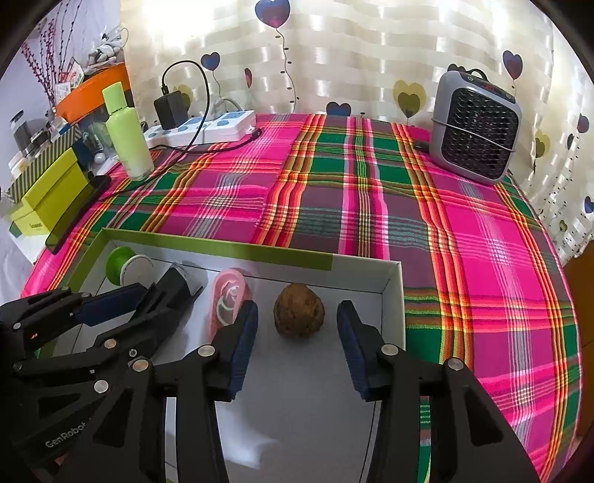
What's the distance to the spot at (388,404) from the camera position? Tell me briefly. Answer: Roughly 0.051 m from the viewpoint.
Give me the range from the camera to the spot at (467,122). Answer in a sentence. Answer: It's about 0.169 m away.
Distance from camera to the spot at (143,198) minus distance to the spot at (440,103): what is it? Answer in a sentence. Answer: The gap is 0.049 m.
